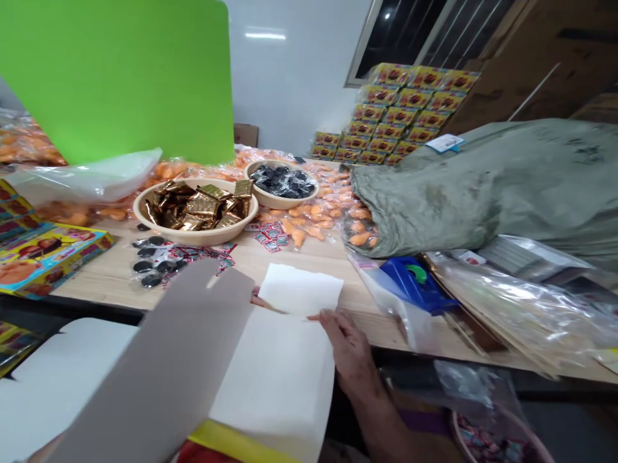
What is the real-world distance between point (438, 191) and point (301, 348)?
0.636 meters

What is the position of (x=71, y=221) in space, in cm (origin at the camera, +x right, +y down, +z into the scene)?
(-59.6, -3.3, 39.9)

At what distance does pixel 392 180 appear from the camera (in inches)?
33.09

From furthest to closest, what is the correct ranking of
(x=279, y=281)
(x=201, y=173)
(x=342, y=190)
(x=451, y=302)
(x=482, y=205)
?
(x=342, y=190), (x=201, y=173), (x=482, y=205), (x=451, y=302), (x=279, y=281)

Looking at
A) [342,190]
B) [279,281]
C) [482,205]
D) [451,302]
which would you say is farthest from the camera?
[342,190]

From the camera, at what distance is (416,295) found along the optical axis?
1.508ft

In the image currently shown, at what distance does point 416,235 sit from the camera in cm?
54.4

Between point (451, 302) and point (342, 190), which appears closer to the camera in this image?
point (451, 302)

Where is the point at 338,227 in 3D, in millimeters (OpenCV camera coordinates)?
(82, -14, 652)

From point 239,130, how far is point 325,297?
2.028 meters

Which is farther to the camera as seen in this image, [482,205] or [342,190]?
[342,190]

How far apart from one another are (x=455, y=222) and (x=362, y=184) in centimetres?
39.1

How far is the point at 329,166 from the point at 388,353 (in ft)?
3.642

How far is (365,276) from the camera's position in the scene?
0.499 meters

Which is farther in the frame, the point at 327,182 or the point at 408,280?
the point at 327,182

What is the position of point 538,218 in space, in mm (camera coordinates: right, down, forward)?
(486, -36, 546)

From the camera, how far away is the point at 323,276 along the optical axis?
339 millimetres

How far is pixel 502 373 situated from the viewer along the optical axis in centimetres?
64.1

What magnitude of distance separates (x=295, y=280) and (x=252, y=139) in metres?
1.980

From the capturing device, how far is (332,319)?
11.85 inches

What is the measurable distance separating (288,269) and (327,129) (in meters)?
1.937

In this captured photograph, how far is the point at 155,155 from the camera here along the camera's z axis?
0.541 meters

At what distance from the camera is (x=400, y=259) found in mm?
511
